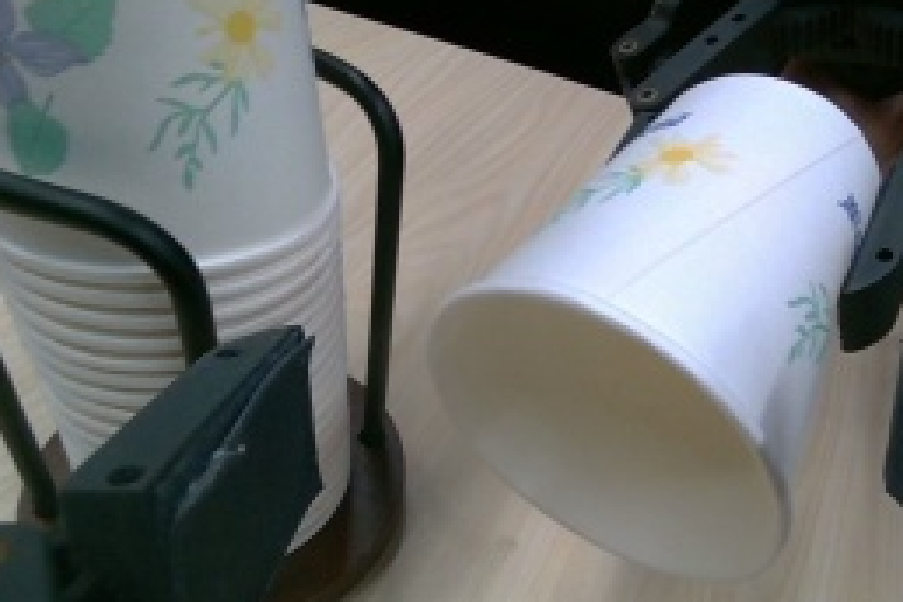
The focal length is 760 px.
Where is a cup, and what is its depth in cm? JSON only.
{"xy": [628, 351], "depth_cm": 10.4}
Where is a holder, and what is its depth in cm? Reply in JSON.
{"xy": [351, 547], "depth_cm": 21.5}
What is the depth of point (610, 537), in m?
0.140
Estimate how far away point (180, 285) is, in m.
0.129
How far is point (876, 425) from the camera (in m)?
0.315
